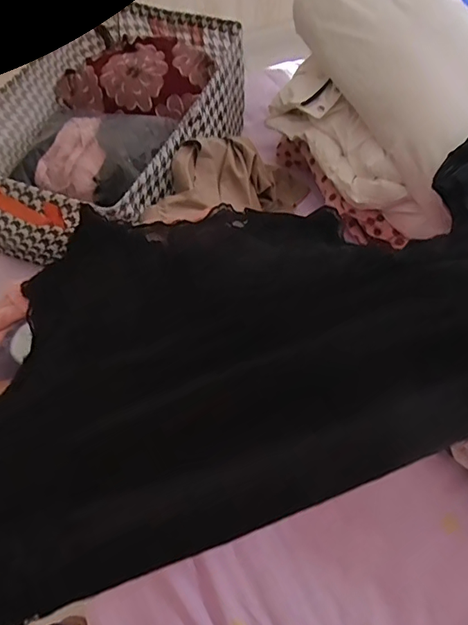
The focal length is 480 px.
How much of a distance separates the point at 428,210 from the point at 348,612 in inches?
19.53

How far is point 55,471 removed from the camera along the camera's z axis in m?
0.225

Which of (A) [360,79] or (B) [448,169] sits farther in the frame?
(A) [360,79]

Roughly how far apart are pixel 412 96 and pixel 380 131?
2.31 inches

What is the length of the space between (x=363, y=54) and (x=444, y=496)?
60.5 centimetres

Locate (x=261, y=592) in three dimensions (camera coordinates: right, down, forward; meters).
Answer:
(0.030, 0.304, 0.517)

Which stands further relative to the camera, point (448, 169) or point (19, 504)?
point (448, 169)

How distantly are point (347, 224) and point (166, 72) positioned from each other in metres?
0.403

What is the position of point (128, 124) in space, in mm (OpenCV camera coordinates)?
(-174, -309, 783)

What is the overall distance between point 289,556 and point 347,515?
81 millimetres

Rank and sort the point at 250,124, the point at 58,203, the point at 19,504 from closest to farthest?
the point at 19,504 → the point at 58,203 → the point at 250,124

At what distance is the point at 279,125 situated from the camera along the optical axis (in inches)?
31.75

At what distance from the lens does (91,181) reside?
713 millimetres

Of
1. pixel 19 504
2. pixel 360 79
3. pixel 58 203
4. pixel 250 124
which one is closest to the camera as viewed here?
pixel 19 504

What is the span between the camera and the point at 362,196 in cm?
68.3

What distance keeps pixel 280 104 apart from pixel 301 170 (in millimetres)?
119

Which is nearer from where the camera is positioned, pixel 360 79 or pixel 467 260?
pixel 467 260

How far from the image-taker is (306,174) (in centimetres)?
85.3

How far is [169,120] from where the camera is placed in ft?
2.605

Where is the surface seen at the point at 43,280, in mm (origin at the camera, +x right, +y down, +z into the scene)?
(-199, -33, 498)

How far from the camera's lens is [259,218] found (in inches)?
22.44

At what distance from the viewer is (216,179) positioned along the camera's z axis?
0.683 metres

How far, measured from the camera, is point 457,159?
0.570 metres
